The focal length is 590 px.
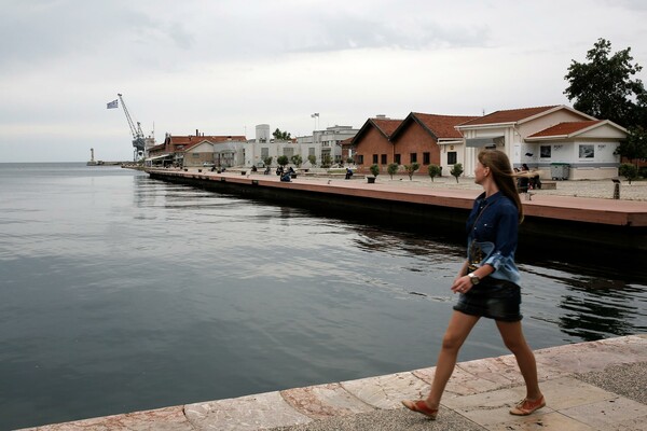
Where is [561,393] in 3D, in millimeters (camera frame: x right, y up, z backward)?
(1859, -1395, -4633)

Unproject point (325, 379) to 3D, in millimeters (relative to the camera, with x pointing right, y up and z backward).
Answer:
(19, -1948, -7020)

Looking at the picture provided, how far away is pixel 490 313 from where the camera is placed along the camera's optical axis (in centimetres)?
412

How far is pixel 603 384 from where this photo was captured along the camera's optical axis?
4.82 metres

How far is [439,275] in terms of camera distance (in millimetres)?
13297

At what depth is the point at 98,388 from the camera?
697 cm

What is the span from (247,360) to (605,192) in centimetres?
2152

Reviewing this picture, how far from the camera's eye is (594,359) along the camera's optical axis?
17.9ft

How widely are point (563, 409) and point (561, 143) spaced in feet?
115

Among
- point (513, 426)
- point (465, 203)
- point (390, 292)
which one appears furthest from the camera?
point (465, 203)

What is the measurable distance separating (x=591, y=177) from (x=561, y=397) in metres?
35.1

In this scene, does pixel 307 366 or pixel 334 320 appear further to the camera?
pixel 334 320

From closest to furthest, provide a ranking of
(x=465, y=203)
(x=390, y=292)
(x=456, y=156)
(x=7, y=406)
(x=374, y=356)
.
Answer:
1. (x=7, y=406)
2. (x=374, y=356)
3. (x=390, y=292)
4. (x=465, y=203)
5. (x=456, y=156)

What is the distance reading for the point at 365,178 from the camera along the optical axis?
1761 inches

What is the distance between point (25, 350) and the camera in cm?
838

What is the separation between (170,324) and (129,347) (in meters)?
1.17

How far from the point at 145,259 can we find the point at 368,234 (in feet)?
26.3

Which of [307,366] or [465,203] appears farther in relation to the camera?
[465,203]

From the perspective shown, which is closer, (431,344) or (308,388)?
(308,388)

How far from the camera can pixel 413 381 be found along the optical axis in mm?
5082

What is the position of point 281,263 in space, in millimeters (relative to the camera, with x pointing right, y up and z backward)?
(-1069, -1236, -15266)

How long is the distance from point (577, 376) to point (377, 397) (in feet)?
5.73

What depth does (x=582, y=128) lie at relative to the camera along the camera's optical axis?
116 feet
